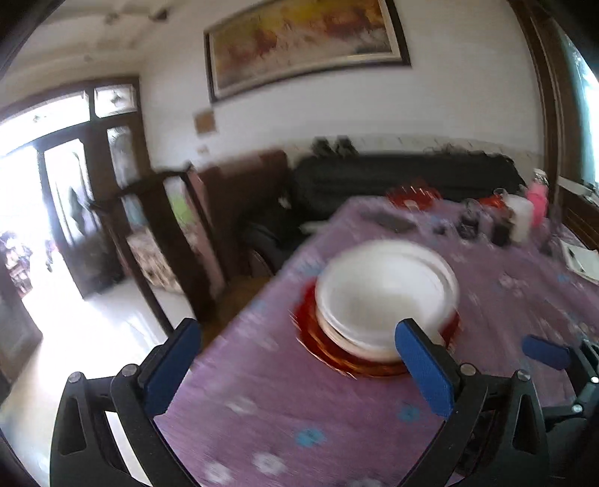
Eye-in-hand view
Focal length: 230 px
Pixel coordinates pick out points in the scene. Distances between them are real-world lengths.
Measured point to point, the spot at x=199, y=149 and the spot at x=181, y=96 are 2.5 feet apart.
Of the spot at x=181, y=96 and the spot at x=238, y=199, the one nearer the lens is the spot at x=238, y=199.
The spot at x=375, y=298 is at a depth of 0.9 feet.
For the spot at x=408, y=68 versus the spot at x=257, y=311, closer to the camera is the spot at x=257, y=311.
Comparing the spot at x=199, y=149 and the spot at x=358, y=177, the more distant object is the spot at x=199, y=149.
